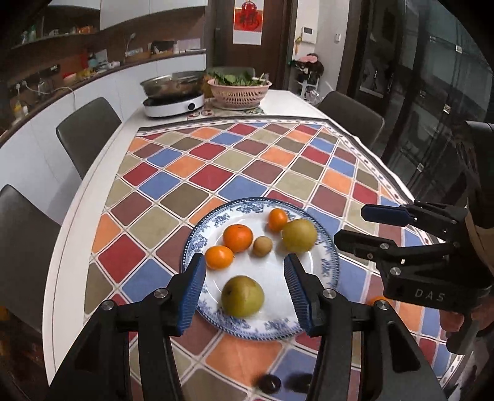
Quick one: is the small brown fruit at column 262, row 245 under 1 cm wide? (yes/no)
no
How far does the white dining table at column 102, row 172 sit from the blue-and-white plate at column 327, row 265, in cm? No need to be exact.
53 cm
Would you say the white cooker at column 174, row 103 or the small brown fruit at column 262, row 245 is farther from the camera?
the white cooker
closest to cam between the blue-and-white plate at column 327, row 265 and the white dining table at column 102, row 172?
the blue-and-white plate
